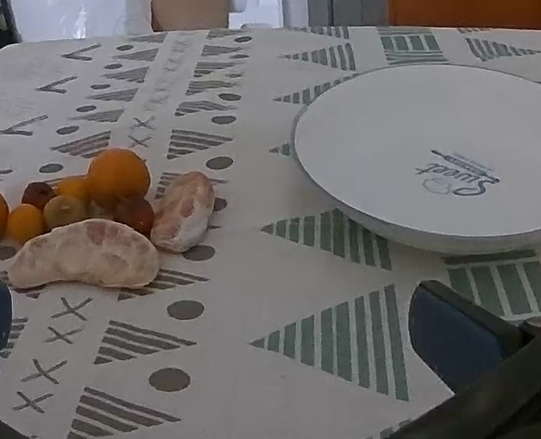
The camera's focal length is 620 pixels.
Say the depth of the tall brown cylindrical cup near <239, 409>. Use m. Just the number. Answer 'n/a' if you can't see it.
n/a

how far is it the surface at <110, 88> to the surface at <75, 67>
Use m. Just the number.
0.082

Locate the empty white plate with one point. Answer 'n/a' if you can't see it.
<454, 157>

